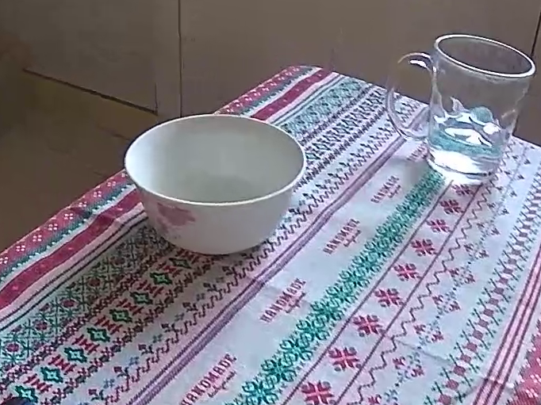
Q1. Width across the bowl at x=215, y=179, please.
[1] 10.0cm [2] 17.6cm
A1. [1]

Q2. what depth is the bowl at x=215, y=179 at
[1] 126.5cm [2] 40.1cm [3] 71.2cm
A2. [2]

